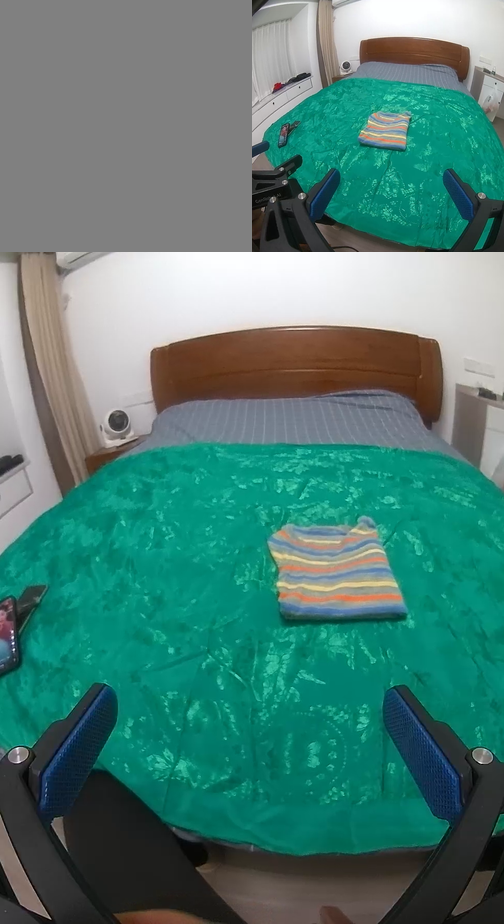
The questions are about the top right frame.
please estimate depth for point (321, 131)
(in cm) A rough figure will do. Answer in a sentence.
I'd say 56 cm.
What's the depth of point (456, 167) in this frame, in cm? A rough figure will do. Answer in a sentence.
Its depth is about 34 cm.
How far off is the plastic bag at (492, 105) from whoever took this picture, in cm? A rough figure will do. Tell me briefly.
Depth: 106 cm.
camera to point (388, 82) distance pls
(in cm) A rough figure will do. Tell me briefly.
Close to 114 cm.
